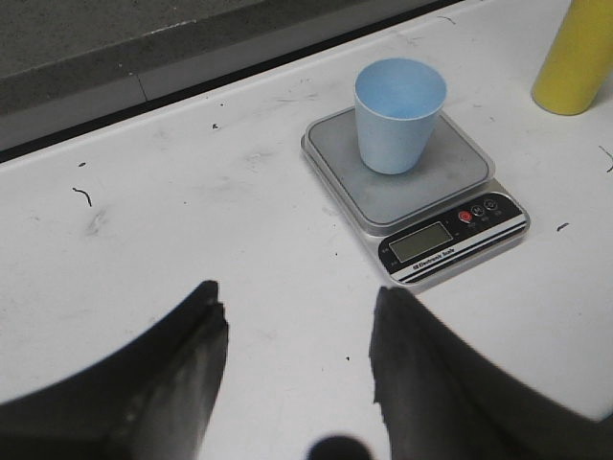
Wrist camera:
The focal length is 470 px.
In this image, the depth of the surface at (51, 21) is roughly 49.9 centimeters.
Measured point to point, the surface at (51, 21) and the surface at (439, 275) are 46.9 centimeters apart.
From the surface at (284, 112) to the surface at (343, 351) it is 28.7 centimeters.
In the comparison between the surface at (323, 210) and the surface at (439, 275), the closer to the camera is the surface at (439, 275).
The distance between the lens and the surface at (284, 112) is 54.8 centimeters.
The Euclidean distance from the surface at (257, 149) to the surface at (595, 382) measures 37.2 centimeters.
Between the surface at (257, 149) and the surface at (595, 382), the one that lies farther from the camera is the surface at (257, 149).
